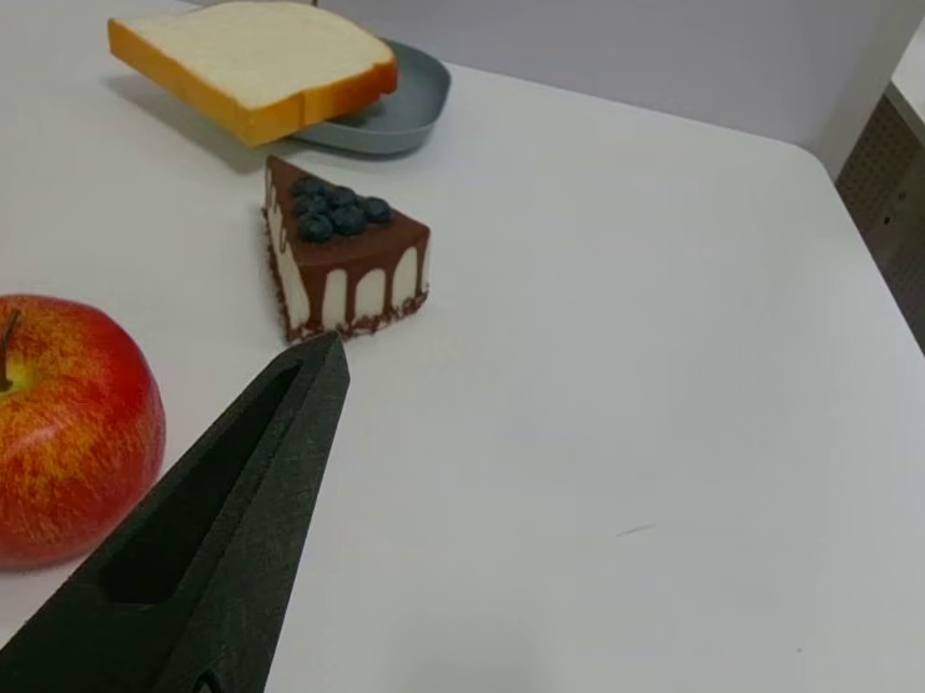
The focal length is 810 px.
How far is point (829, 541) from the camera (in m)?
0.361
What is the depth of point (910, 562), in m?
0.366
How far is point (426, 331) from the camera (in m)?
0.388
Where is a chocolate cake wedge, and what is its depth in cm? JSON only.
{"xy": [341, 251], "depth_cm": 34.4}
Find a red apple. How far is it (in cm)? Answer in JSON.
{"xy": [5, 428], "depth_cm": 21.9}
